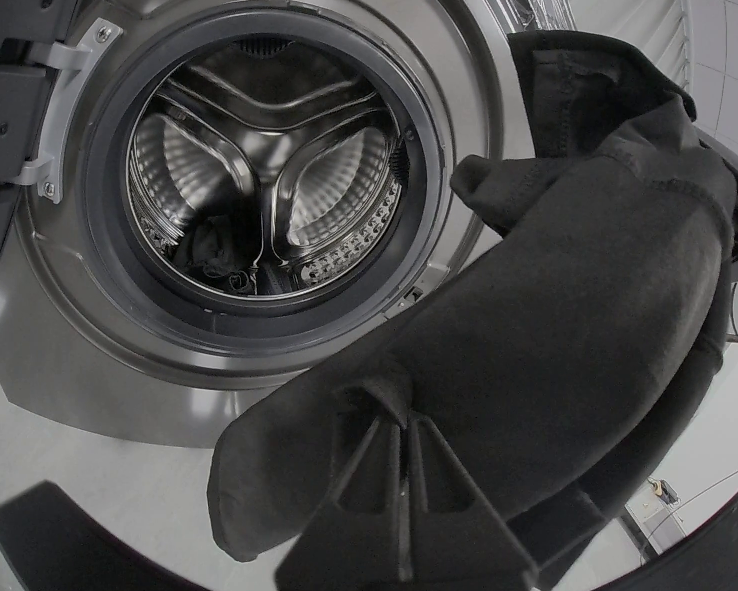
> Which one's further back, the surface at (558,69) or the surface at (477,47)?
surface at (477,47)
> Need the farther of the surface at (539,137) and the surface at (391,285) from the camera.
surface at (391,285)
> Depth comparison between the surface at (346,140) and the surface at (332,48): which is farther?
surface at (346,140)
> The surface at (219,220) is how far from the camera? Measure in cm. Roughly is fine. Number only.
44
